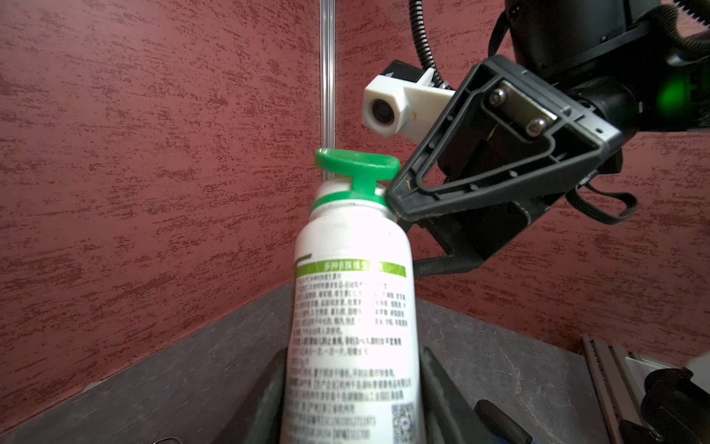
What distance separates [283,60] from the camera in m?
0.658

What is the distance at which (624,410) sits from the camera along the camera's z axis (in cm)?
40.6

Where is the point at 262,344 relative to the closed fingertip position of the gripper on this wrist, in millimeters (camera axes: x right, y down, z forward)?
(-185, 190, 424)

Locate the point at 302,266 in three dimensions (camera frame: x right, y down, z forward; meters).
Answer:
(-0.018, 0.016, 0.091)

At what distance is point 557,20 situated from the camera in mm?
150

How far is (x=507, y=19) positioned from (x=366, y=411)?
0.231 m

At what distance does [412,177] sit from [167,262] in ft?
1.874

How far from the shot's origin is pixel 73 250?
0.392 m

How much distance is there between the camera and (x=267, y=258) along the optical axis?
72.0 centimetres

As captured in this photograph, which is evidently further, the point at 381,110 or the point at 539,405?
the point at 539,405

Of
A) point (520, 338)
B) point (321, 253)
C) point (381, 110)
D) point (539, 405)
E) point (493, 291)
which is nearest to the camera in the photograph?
point (321, 253)

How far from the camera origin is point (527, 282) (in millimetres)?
604

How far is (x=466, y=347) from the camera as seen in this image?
1.737 feet

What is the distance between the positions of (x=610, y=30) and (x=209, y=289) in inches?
27.82

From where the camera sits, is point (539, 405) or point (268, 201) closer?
point (539, 405)

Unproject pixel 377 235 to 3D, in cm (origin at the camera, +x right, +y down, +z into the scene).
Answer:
(0.9, 0.5, 9.0)

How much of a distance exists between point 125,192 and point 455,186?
54.6 centimetres

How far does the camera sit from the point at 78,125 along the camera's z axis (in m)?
0.375

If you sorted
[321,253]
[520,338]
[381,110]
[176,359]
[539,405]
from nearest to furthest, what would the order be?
[321,253], [381,110], [539,405], [176,359], [520,338]

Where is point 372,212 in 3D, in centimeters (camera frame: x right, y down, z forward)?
(0.8, -0.3, 9.6)

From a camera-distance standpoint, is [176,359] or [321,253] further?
[176,359]

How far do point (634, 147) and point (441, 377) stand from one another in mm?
664

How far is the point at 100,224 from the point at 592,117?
607 millimetres

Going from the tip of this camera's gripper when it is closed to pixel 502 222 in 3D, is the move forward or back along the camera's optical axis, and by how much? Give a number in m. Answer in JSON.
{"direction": "forward", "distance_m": 0.057}

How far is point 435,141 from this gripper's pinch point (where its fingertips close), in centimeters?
9.6

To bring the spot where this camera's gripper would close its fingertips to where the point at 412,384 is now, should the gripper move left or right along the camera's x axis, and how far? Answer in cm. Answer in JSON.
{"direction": "right", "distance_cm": 1.9}

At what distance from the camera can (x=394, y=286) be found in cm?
8.4
